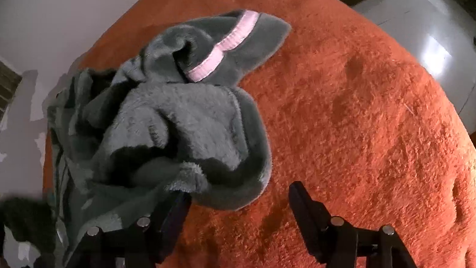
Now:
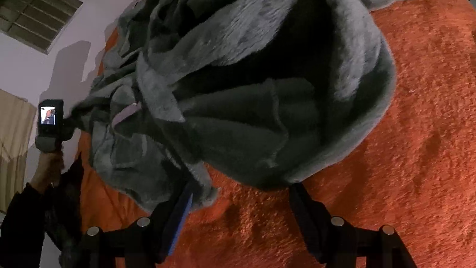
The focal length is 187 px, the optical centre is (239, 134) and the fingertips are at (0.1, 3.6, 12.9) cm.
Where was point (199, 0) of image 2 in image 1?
[93, 118]
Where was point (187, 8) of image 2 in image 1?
[89, 122]
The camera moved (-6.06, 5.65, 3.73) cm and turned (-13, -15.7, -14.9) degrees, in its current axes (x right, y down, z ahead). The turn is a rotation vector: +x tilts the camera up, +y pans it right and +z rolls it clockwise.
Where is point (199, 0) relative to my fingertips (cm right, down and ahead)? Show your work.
Same point in image 1: (93, 118)
Lens distortion: too large to triangulate
Depth ~ 16.8 cm
Right of the camera ~ -4.6 cm
Down from the camera ~ -15.2 cm
From the fingertips = (right, down, depth) - fingertips = (-4.6, -15.2, 16.8) - (0.1, 3.6, 12.9) = (-4.7, -18.8, 3.9) cm
Would closing now pinch that exact spot? no
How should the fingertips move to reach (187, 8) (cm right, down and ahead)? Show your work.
Same point in image 1: (89, 122)
Lens distortion: too large to triangulate
Depth ~ 19.4 cm
Right of the camera ~ -6.7 cm
Down from the camera ~ -16.2 cm
From the fingertips = (right, down, depth) - fingertips = (-6.7, -16.2, 19.4) - (0.1, 3.6, 12.9) = (-6.8, -19.8, 6.5) cm
Would closing now pinch that exact spot? no
